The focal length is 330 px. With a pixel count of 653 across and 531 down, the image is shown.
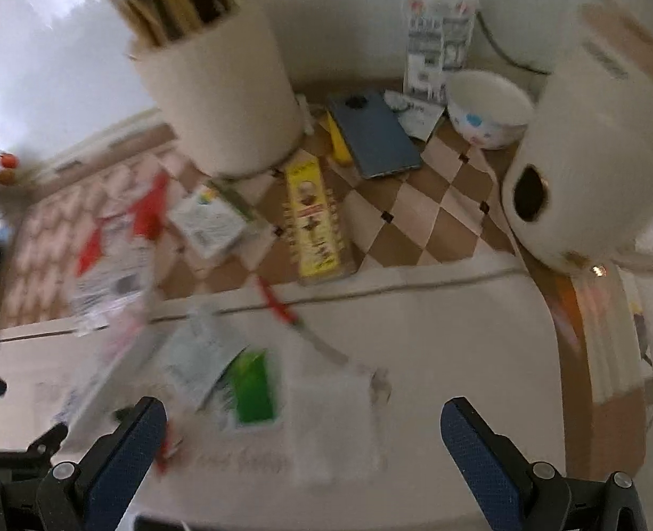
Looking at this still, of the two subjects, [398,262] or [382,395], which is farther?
[398,262]

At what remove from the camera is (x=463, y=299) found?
0.29 m

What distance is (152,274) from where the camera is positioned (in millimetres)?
337

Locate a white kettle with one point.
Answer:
(599, 168)

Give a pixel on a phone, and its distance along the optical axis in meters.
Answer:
(375, 136), 0.368 meters

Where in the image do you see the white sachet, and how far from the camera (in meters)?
(200, 360), 0.299 meters

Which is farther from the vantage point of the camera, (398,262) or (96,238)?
(96,238)

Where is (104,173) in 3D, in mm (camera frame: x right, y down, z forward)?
(-381, -174, 464)

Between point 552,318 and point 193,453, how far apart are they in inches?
14.96

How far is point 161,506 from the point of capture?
0.788 feet

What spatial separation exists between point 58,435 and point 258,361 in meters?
0.19

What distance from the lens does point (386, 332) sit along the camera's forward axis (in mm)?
289

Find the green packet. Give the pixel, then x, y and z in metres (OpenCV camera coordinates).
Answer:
(255, 392), at (-0.065, 0.116, 0.282)

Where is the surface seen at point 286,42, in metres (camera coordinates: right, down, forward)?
(-0.049, -0.317, 0.382)

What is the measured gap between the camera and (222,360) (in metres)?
0.30

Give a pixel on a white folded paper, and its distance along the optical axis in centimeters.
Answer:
[338,424], 25.7 centimeters

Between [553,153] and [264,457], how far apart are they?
1.204ft

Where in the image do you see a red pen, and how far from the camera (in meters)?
(277, 301), 0.317 meters

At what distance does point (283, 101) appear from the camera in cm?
34.0

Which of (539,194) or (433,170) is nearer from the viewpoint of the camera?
(539,194)

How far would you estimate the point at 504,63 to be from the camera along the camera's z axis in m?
0.36

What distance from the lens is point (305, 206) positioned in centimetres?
33.5

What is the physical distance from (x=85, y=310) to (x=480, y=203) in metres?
0.50
